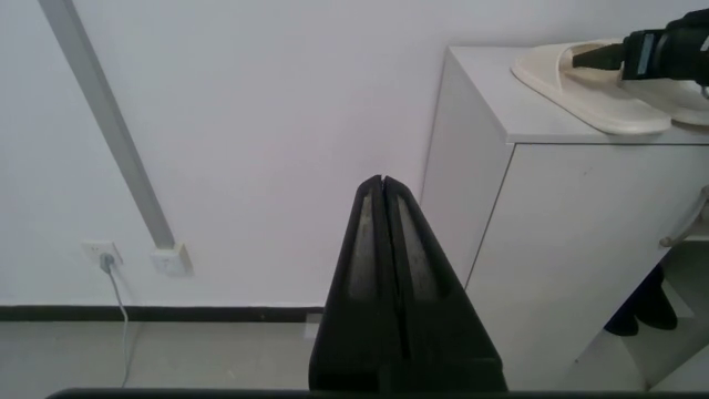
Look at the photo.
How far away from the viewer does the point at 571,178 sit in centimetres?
about 37.1 centimeters
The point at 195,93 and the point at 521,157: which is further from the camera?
the point at 195,93
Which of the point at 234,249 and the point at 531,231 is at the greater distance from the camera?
the point at 234,249
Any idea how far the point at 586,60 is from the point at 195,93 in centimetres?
about 56.2 centimeters
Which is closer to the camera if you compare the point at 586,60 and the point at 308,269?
the point at 586,60
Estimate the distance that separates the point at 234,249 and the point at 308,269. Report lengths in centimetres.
about 18.3 centimeters
